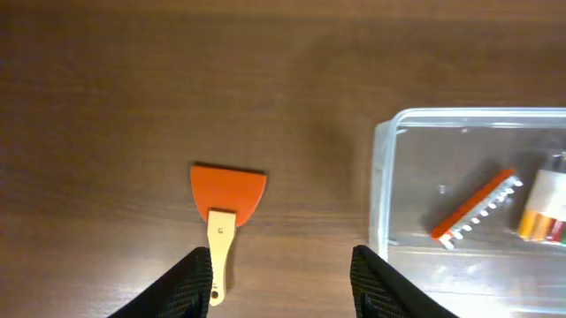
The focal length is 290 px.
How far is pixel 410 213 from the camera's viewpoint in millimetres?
361

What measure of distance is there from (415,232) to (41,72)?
1.743ft

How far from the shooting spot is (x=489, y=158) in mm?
347

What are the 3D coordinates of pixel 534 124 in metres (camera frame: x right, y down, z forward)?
(0.299, -0.042, 0.340)

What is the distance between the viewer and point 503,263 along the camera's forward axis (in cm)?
36.0

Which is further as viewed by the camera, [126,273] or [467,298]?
[126,273]

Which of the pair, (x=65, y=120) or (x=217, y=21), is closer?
(x=217, y=21)

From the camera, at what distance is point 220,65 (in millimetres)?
359

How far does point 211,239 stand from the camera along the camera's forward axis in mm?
367

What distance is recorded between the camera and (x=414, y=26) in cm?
33.8

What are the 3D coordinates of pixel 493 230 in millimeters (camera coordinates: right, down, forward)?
(262, 90, 356)

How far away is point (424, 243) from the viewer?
364 millimetres

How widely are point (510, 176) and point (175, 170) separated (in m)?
0.412

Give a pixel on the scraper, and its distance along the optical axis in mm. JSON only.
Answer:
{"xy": [228, 189], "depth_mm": 367}

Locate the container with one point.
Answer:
[382, 194]

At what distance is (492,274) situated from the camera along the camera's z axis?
14.25 inches

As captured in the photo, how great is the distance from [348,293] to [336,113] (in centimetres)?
23.7

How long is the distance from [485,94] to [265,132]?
269 millimetres

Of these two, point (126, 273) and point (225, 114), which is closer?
point (225, 114)
